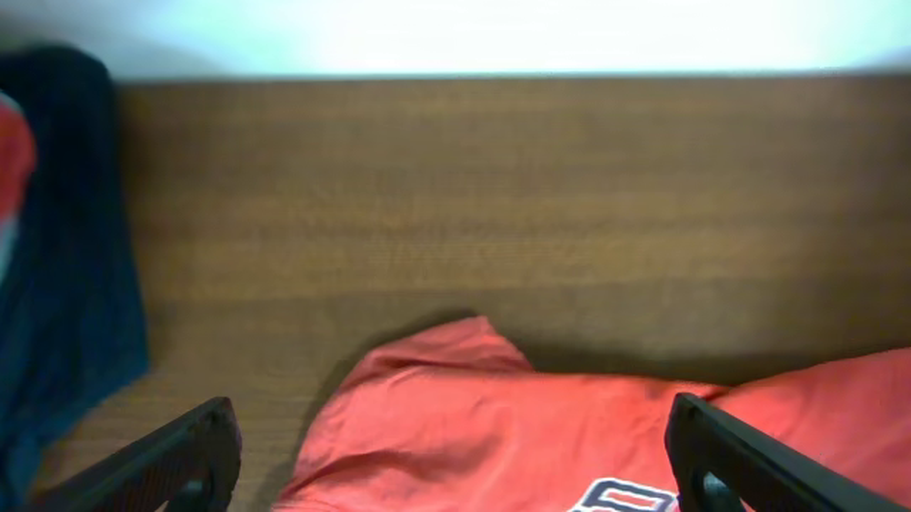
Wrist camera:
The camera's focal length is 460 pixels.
If you read the photo like a line of Hebrew text, does the navy garment at <74, 354> come after or before the middle?
Answer: after
If the photo were rotated a quarter turn clockwise, would the navy garment at <74, 354> end up nearer the bottom or top?
Answer: top
